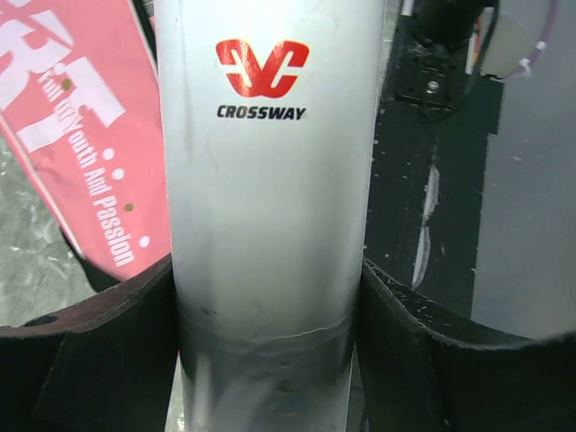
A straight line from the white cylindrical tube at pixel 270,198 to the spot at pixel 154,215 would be 9.9 inches long.
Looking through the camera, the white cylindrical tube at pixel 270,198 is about 3.4 inches away.
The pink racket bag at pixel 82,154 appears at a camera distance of 13.3 inches.
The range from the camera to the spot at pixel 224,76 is 3.1 inches.
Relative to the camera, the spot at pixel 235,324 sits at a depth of 3.8 inches.
